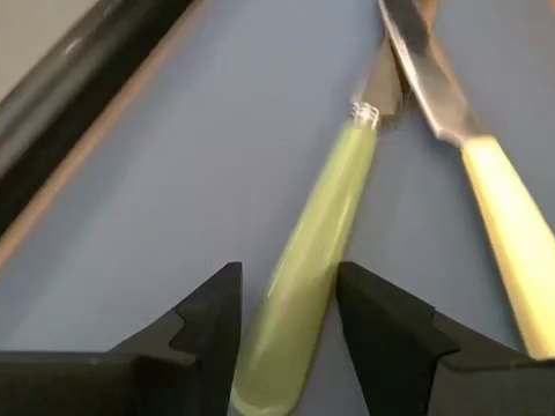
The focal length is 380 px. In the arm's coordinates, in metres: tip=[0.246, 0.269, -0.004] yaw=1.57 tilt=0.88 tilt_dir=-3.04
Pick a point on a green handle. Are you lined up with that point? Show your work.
Green handle: pixel (279, 335)
Going straight down, the gripper lands at: (288, 277)
Gap right in the picture ≈ -0.003 m
Gap up in the picture ≈ -0.016 m
Picture right, in the arm's axes = (cos(yaw), sin(yaw)) = (cos(1.57), sin(1.57)) = (0.001, 1.000)
Picture up, in the arm's axes = (-sin(yaw), cos(yaw)) = (-1.000, 0.001)
Move = gap right × picture right + gap up × picture up = -0.003 × (0.001, 1.000) + (-0.016) × (-1.000, 0.001) = (0.016, -0.003) m
Target = tip + move = (0.246, 0.269) + (0.016, -0.003) = (0.262, 0.266) m
Length of the move = √(0.016² + (-0.003)²) = 0.016 m
Lined up (within 0.02 m)? 0.016 < 0.02, so yes
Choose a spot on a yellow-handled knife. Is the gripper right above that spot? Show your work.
Yellow-handled knife: pixel (517, 242)
Going straight down, the gripper lands at: (288, 277)
Gap right in the picture ≈ 0.064 m
Gap up in the picture ≈ 0.006 m
Picture right, in the arm's axes = (cos(yaw), sin(yaw)) = (cos(1.57), sin(1.57)) = (0.001, 1.000)
Picture up, in the arm's axes = (-sin(yaw), cos(yaw)) = (-1.000, 0.001)
Move = gap right × picture right + gap up × picture up = 0.064 × (0.001, 1.000) + 0.006 × (-1.000, 0.001) = (-0.006, 0.064) m
Target = tip + move = (0.246, 0.269) + (-0.006, 0.064) = (0.240, 0.333) m
Length of the move = √((-0.006)² + 0.064²) = 0.064 m
Lined up (within 0.02 m)? 0.064 ≥ 0.02, so no
